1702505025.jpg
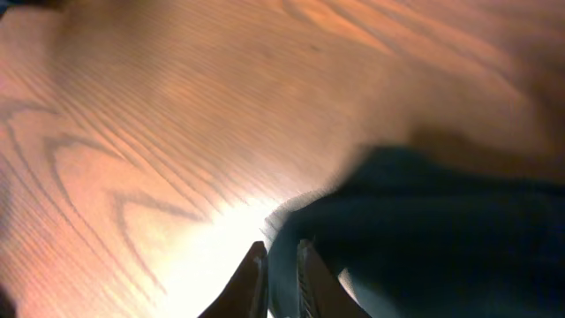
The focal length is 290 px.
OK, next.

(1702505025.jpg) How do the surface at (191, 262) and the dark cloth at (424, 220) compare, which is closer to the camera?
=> the dark cloth at (424, 220)
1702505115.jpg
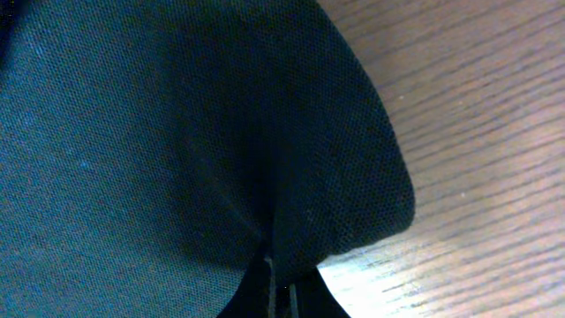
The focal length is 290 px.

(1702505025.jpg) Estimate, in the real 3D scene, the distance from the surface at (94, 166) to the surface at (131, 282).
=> 118 millimeters
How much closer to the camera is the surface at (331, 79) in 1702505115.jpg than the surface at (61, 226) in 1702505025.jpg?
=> 210 millimeters
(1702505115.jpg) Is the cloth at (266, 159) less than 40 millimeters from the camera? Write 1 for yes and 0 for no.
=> 0
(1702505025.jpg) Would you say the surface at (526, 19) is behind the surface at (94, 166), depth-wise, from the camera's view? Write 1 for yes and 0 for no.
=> 0
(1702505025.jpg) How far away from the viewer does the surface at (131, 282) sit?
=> 253 millimeters
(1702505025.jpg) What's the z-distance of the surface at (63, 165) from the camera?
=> 294 millimeters
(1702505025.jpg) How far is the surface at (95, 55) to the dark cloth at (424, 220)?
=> 345 millimeters
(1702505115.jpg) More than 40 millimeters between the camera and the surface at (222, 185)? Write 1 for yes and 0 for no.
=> 1
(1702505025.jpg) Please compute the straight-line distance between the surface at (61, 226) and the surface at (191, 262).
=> 154 millimeters
